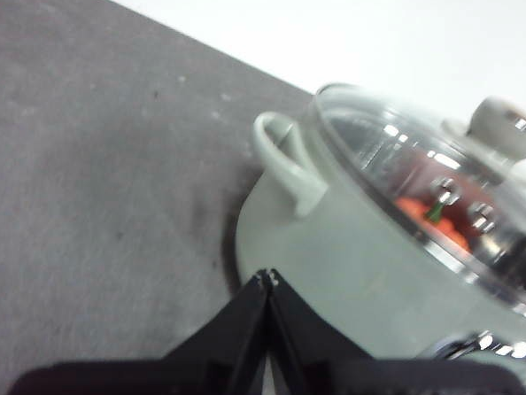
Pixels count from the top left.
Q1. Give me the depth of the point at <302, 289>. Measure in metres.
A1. 0.242

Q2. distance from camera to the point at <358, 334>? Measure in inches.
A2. 8.8

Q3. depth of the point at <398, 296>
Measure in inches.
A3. 8.1

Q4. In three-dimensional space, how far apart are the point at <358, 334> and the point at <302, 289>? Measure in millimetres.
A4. 40

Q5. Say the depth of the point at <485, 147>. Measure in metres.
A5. 0.254

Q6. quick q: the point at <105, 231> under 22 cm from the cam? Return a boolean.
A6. false

